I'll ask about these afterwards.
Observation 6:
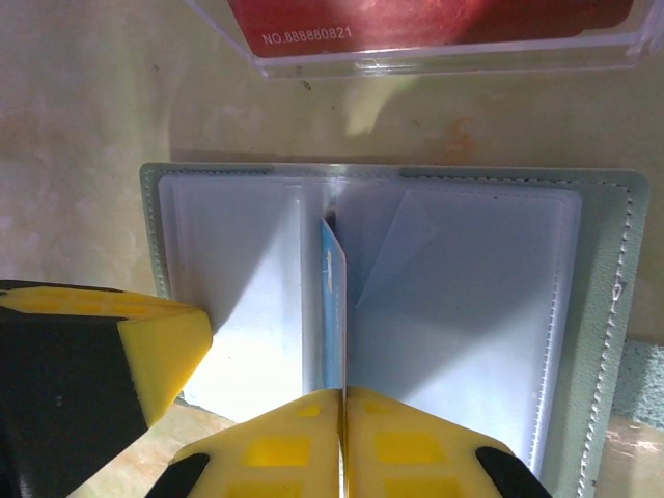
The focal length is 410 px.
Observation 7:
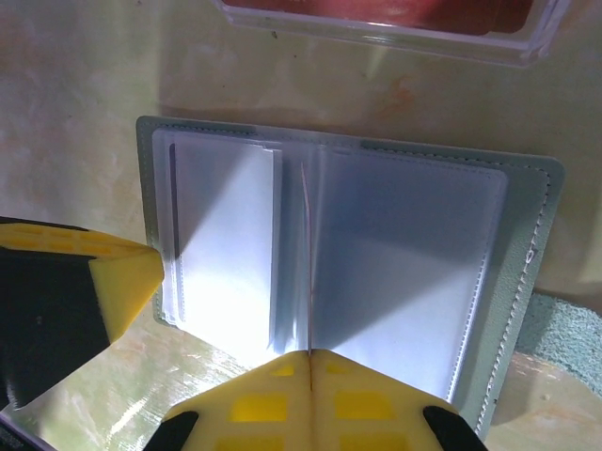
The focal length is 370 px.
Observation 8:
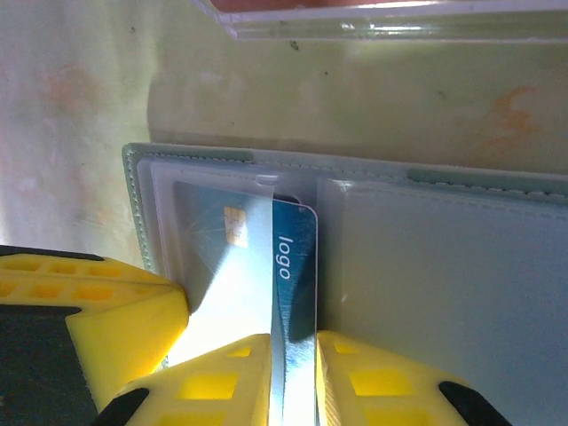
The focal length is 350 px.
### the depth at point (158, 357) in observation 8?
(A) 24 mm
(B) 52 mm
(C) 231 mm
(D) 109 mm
D

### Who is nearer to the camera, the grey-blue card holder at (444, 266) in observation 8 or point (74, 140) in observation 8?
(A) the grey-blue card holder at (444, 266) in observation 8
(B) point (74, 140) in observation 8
A

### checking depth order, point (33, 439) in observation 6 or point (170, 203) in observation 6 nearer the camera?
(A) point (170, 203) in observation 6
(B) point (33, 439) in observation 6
B

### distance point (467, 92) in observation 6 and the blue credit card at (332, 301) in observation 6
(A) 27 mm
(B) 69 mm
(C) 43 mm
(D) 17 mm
B

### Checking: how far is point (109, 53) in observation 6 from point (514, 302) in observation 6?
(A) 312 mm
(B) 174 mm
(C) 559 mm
B

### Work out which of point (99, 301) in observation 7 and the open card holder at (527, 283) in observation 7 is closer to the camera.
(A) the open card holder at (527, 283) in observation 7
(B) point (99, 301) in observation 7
A

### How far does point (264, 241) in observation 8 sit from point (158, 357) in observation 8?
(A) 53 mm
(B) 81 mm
A

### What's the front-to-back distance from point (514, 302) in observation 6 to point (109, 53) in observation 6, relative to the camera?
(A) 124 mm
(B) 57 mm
B

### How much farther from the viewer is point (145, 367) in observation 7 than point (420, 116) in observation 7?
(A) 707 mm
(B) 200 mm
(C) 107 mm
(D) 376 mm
C

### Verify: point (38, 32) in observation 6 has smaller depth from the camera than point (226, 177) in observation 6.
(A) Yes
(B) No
B

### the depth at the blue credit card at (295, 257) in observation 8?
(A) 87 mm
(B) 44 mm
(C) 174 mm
A

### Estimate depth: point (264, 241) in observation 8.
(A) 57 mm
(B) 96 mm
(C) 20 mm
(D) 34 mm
B

